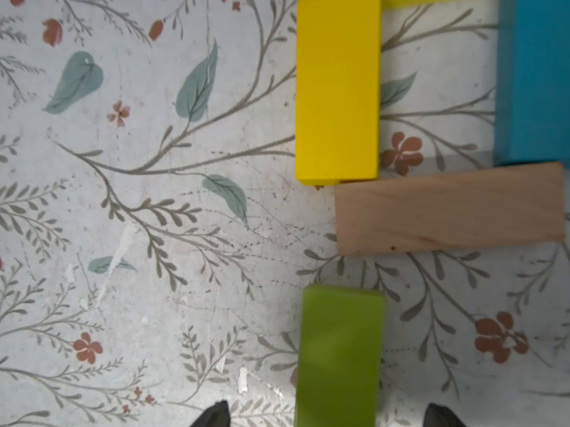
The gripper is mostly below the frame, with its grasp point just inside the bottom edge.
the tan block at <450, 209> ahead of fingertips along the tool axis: 3.6 centimeters
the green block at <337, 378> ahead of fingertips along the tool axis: 1.6 centimeters
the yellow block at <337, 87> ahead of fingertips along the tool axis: 5.7 centimeters
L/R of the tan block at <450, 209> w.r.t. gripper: right
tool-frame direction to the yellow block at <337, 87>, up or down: up
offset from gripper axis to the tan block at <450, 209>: right: 4.0 centimeters, up: 5.3 centimeters
